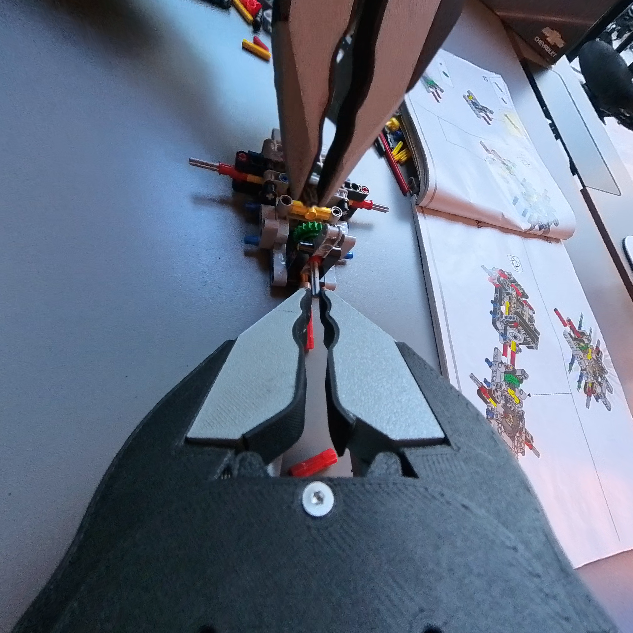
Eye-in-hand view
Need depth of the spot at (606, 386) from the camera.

9.2in, roughly.

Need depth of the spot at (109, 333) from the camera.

5.0in, roughly.

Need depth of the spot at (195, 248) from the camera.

6.0in, roughly.

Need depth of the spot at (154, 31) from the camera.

7.5in, roughly.

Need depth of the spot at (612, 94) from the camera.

59.6in, roughly.

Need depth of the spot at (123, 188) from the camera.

5.9in, roughly.

